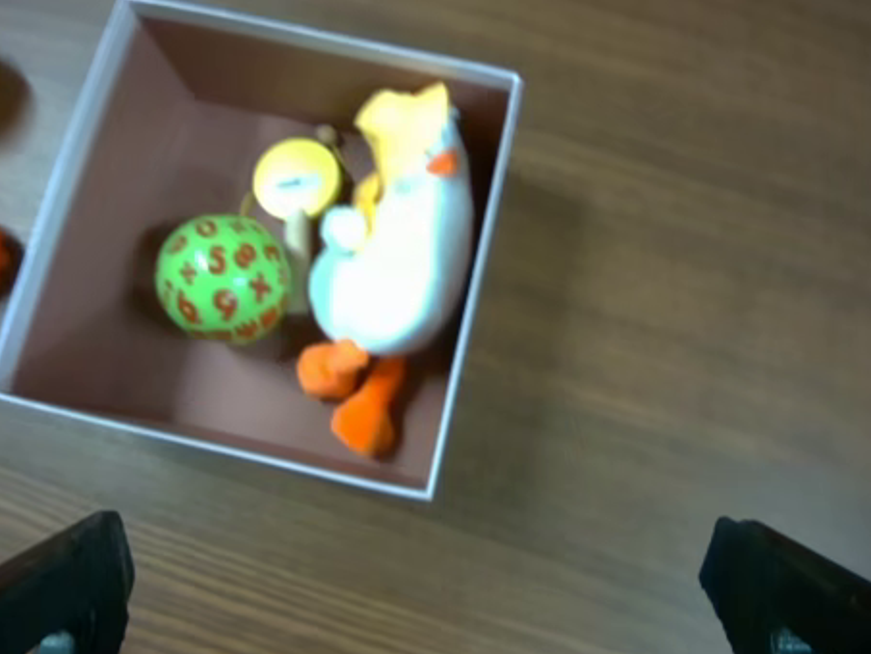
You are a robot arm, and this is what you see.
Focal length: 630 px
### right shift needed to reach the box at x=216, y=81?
No.

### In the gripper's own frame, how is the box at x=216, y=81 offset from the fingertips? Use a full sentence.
It's 12.4 cm left, 4.5 cm up and 29.7 cm forward in the gripper's frame.

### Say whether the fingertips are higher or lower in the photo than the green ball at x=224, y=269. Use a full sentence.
In the photo, the fingertips appear lower than the green ball at x=224, y=269.

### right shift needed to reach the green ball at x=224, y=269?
No.

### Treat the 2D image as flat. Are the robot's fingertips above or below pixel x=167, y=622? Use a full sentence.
The robot's fingertips appear above pixel x=167, y=622 in the 2D image.

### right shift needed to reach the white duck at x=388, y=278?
No.

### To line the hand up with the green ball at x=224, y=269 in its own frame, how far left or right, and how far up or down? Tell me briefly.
Go 10.0 cm left and 3.1 cm down.

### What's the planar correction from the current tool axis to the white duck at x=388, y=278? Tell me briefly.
You'd move 2.2 cm left and 3.0 cm down.

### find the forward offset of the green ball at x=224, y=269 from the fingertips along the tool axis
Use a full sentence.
Moving straight along its axis, the tool tip reaches the level of the green ball at x=224, y=269 after 20.2 cm.

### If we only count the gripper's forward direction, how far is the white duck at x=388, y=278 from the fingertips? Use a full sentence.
Projected onto the approach axis, the distance from the fingertips to the white duck at x=388, y=278 comes to 18.9 cm.

